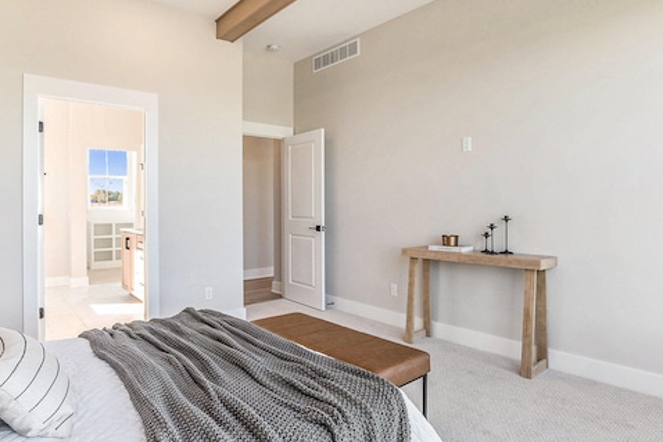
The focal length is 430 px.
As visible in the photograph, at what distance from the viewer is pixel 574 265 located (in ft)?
9.95

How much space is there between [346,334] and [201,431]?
4.28 ft

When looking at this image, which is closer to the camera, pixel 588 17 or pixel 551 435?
pixel 551 435

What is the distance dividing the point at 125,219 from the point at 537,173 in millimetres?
7194

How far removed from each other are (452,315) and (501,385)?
3.16ft

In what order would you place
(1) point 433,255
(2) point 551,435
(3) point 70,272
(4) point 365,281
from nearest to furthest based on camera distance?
(2) point 551,435 < (1) point 433,255 < (4) point 365,281 < (3) point 70,272

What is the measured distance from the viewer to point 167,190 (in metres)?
3.85

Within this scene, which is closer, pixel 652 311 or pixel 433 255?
pixel 652 311

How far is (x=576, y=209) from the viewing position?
3003 millimetres

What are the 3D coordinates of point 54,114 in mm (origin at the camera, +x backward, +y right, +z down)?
(-6131, -3996, -1548)

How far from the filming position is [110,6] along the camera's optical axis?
138 inches

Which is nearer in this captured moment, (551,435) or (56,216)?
(551,435)

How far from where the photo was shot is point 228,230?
4.25m

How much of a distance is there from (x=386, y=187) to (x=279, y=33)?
77.0 inches

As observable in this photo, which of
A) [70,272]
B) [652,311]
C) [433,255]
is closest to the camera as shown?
[652,311]

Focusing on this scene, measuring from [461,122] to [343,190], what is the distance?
1.59m

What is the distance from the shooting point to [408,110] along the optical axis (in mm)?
4050

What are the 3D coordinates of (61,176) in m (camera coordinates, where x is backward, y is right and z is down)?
(-6.22, -3.93, -0.65)

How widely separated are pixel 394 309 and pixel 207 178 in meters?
2.23

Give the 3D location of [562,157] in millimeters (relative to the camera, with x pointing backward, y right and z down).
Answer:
(-3049, 1636, -456)

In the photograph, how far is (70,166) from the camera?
6.23 m

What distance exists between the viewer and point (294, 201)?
204 inches

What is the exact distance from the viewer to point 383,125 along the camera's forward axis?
14.1 feet
